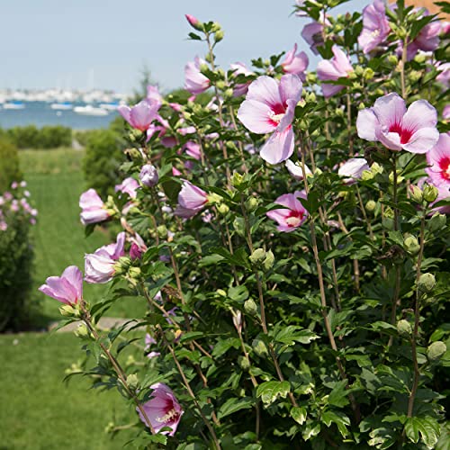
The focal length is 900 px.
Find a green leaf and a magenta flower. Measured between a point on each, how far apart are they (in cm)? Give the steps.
Green leaf: pixel (234, 406), depth: about 104.2 cm
Magenta flower: pixel (272, 113), depth: about 102.8 cm
Offset in the image plane: about 33.9 cm
Depth offset = 104.2 - 102.8 = 1.4 cm
Total distance = sqrt(offset in the image plane^2 + depth offset^2) = sqrt(33.9^2 + 1.4^2) = 33.9 cm
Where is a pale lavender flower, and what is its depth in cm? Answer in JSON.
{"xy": [400, 124], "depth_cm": 101.0}
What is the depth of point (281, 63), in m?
1.135
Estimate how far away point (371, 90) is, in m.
1.119
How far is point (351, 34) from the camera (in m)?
1.132
